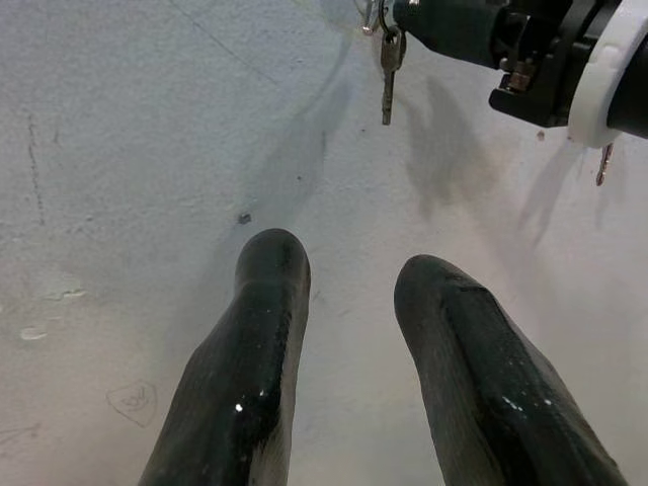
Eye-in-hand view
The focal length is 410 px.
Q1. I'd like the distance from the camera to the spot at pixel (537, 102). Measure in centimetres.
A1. 16.4 cm

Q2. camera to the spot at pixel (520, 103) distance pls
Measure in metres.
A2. 0.170 m

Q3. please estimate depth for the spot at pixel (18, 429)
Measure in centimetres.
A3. 25.9 cm

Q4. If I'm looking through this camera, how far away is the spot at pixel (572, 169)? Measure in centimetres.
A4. 36.1 cm

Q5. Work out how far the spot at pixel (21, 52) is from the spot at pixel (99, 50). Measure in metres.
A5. 0.032 m

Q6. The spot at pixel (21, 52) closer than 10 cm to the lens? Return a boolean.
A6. false

